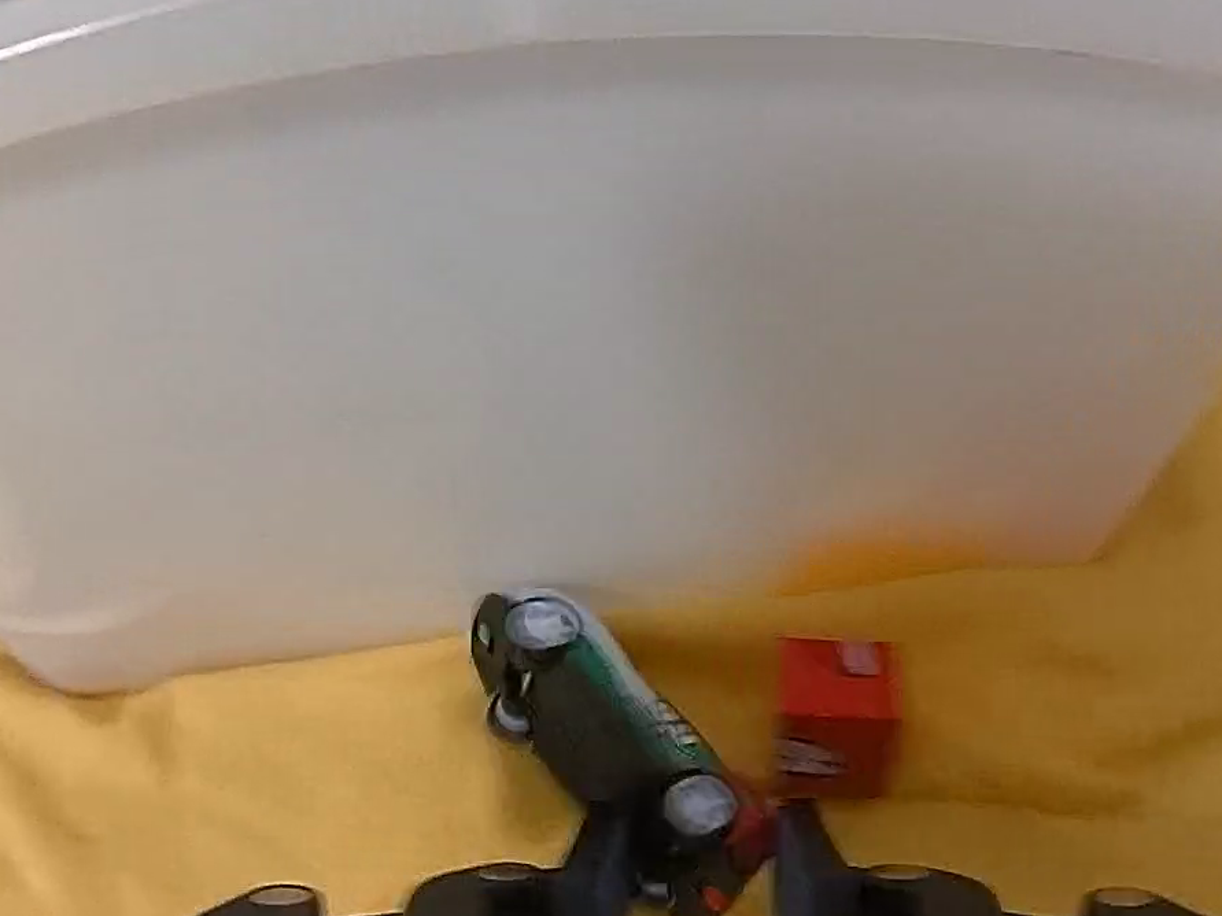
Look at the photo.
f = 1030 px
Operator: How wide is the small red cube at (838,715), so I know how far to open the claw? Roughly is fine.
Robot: 21 millimetres
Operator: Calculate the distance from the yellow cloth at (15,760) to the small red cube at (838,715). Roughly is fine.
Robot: 156 millimetres
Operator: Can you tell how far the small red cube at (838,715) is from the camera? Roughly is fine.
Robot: 168 millimetres
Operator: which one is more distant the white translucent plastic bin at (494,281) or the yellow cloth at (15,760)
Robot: The yellow cloth
